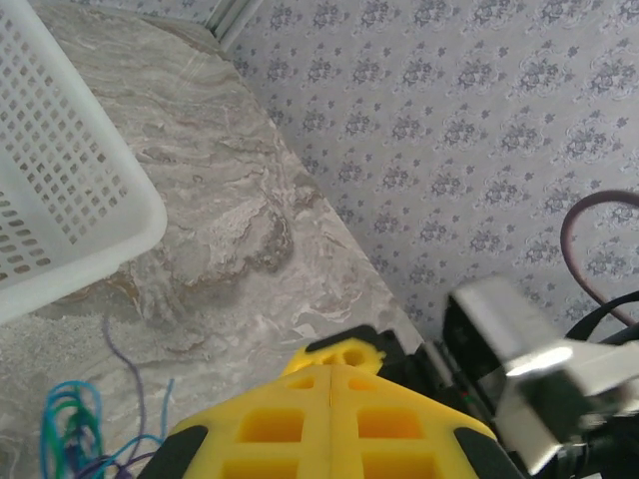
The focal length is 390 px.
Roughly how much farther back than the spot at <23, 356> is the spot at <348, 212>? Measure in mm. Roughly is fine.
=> 469 millimeters
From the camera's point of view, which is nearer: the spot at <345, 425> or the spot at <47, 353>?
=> The spot at <345, 425>
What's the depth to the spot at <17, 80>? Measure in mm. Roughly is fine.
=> 307 millimeters
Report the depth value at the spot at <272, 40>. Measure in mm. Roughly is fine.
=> 706 millimeters
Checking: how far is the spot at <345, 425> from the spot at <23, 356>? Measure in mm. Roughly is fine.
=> 315 millimeters
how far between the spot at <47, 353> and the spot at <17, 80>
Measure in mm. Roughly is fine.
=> 215 millimeters
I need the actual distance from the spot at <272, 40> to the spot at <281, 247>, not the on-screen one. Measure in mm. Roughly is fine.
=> 411 millimeters
